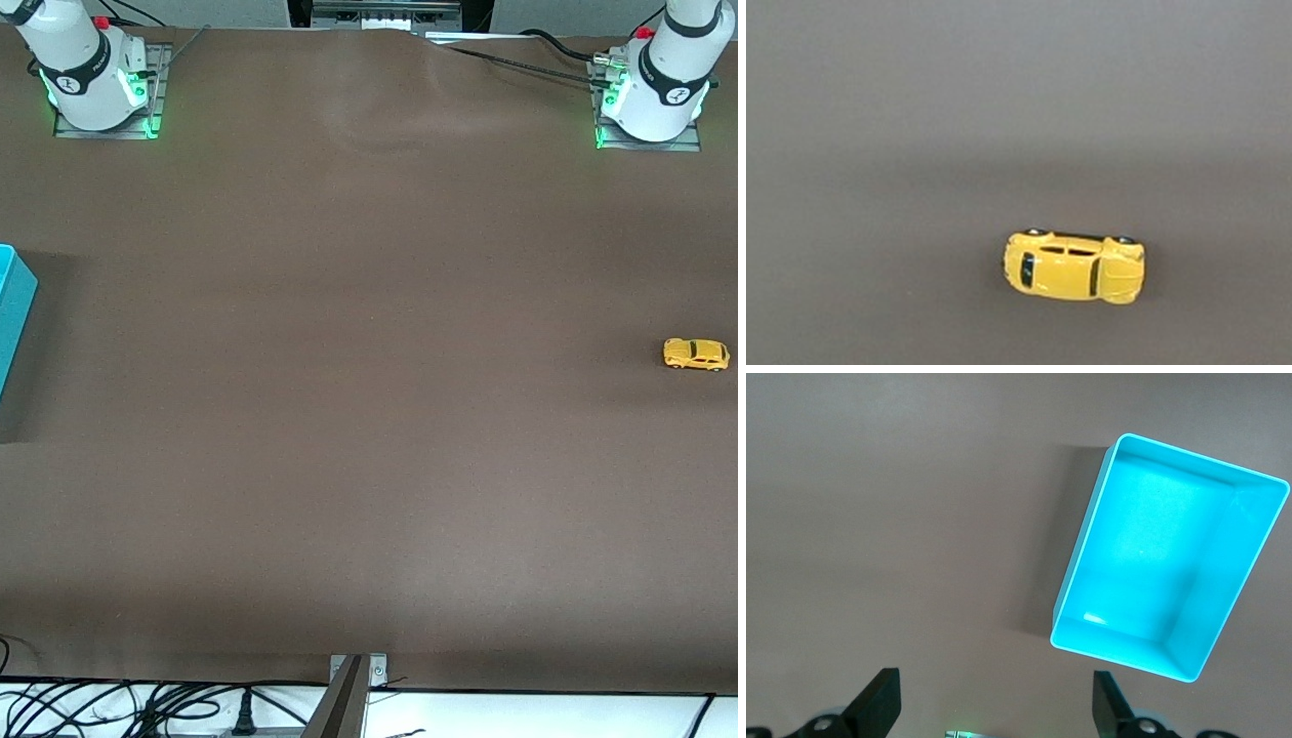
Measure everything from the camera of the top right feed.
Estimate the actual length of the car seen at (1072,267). Roughly 10.7 centimetres.
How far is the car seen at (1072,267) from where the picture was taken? Roughly 52.1 centimetres.
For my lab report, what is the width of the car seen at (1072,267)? Roughly 4.7 centimetres.
